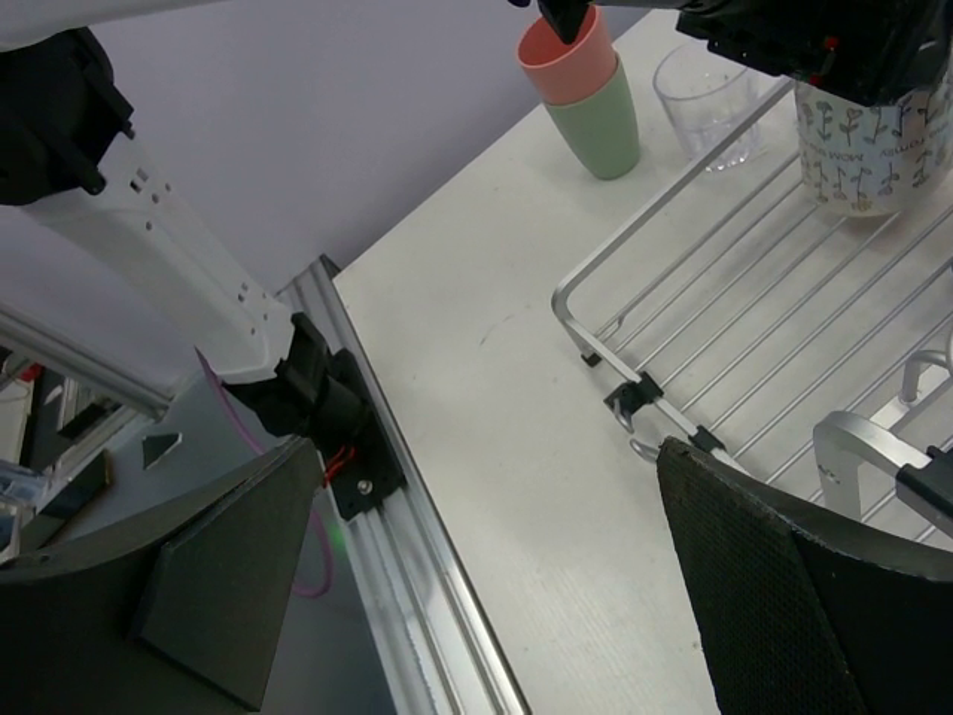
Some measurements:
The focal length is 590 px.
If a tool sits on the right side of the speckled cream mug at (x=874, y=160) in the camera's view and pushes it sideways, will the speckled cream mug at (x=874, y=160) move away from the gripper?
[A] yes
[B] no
[B]
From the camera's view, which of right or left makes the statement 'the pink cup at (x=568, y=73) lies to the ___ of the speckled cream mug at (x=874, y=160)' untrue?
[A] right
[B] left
[A]
